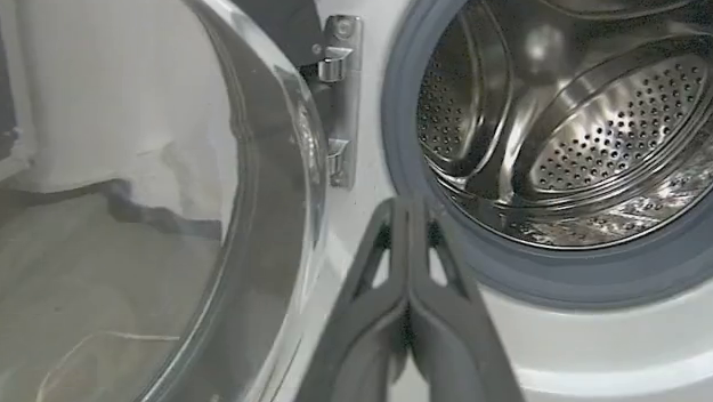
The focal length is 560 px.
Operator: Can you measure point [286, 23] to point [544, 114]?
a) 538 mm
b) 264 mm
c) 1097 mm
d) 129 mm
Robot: a
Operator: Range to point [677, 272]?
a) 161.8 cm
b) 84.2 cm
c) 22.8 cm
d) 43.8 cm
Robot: d
